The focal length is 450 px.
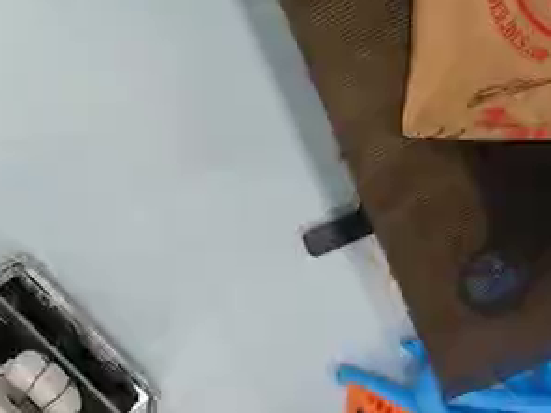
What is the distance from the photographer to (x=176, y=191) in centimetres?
114.9

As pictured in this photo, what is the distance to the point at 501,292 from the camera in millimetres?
619

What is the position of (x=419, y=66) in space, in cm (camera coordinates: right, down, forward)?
(14.1, -13.9, 54.9)

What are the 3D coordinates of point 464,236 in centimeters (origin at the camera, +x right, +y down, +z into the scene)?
(21.8, 4.2, 60.4)

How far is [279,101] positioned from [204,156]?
8.47 inches

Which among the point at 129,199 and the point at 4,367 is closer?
the point at 4,367

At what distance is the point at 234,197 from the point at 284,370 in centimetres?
51.0

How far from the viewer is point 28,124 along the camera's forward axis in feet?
3.50

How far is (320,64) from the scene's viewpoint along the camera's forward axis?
556mm

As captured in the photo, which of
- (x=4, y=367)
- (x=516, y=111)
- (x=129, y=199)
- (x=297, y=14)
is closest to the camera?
(x=516, y=111)

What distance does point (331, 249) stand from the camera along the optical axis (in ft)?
3.99

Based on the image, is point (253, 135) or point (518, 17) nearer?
point (518, 17)

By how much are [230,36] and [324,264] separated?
602mm

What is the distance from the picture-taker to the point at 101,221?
1.12m

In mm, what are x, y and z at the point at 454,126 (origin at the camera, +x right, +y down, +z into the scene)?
(168, -72, 515)

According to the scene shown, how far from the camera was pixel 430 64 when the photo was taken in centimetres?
54.0

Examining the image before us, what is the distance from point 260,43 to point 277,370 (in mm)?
839

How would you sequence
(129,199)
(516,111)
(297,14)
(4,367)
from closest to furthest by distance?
(516,111) → (297,14) → (4,367) → (129,199)

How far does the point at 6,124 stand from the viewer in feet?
3.46

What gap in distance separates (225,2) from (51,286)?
0.78 m

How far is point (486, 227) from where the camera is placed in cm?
60.8

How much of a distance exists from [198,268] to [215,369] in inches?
11.80

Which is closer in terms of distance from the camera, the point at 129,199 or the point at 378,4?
the point at 378,4
